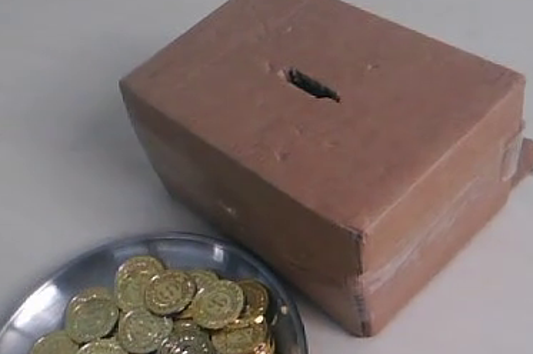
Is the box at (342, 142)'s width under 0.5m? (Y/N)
Y
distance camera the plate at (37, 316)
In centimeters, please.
About 45.4cm.
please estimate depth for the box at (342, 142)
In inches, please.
The depth is 14.1in.
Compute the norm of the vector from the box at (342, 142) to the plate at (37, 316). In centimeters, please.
Roughly 23.2cm.
